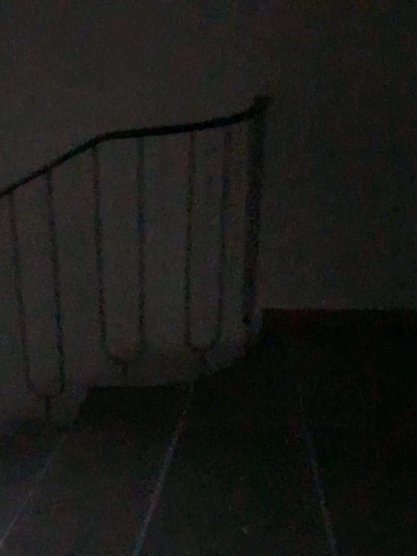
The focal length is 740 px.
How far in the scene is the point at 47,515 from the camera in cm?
200

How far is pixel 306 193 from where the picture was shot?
2.85 m

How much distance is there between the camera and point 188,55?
8.63ft

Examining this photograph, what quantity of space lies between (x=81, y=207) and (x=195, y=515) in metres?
1.31

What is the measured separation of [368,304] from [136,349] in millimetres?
962

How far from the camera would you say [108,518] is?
2000mm

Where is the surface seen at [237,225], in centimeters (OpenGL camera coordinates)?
(11, 21, -290)

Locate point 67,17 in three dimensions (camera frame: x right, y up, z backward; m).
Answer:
(-0.49, 0.91, -2.58)

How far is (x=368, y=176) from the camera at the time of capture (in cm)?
281

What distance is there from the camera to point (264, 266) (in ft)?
9.78

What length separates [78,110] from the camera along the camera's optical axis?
2.71 meters

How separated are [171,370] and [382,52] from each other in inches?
57.0

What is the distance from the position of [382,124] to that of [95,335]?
138cm

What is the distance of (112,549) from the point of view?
1894 mm

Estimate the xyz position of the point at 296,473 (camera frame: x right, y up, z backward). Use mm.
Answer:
(258, -579, -2191)

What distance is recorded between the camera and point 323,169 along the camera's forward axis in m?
2.81
